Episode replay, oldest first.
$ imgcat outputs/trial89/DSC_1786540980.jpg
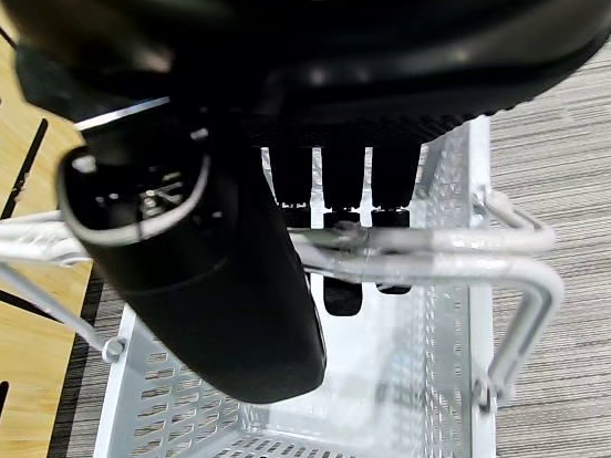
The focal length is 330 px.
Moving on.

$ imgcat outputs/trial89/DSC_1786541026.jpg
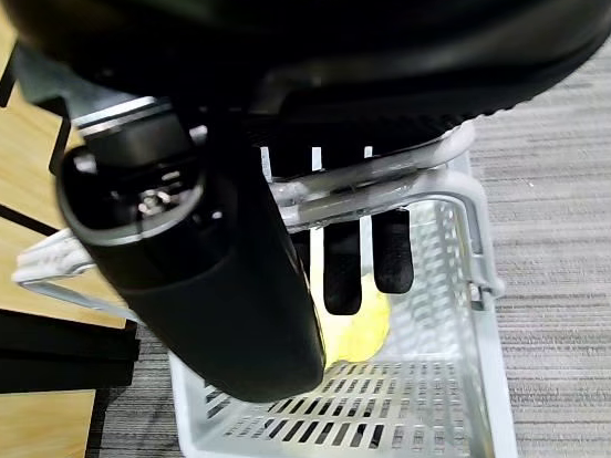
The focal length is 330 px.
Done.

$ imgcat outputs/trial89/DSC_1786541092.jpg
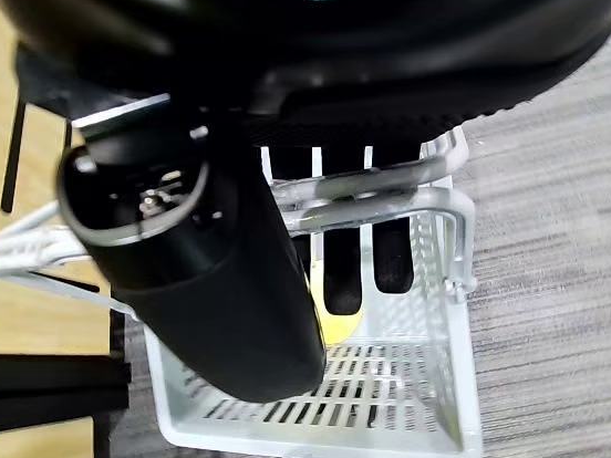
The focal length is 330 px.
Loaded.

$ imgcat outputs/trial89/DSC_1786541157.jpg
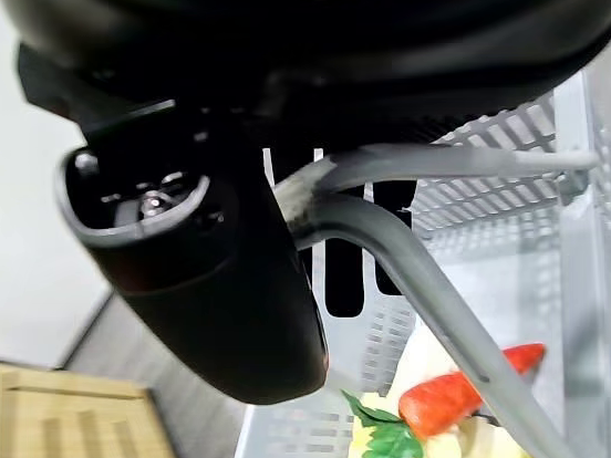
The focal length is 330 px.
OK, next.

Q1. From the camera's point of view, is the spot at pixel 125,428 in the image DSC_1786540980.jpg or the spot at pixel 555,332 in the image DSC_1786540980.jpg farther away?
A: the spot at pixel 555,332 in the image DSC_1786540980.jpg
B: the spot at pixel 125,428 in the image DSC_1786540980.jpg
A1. A

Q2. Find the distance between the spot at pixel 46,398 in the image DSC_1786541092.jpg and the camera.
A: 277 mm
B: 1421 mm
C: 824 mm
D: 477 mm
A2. D

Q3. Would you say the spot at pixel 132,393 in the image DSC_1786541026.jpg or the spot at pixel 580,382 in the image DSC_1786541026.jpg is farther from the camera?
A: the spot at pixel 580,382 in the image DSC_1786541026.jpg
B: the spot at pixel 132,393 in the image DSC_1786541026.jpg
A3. B

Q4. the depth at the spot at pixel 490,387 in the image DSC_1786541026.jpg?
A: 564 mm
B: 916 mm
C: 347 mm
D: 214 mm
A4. D

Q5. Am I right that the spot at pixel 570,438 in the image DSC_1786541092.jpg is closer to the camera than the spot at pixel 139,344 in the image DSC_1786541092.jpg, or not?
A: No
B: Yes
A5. B

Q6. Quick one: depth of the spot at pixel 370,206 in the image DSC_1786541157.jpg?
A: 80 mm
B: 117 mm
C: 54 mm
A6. A

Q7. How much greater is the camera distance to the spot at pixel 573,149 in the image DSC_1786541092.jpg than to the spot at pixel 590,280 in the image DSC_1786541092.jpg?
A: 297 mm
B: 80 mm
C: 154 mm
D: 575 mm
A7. B

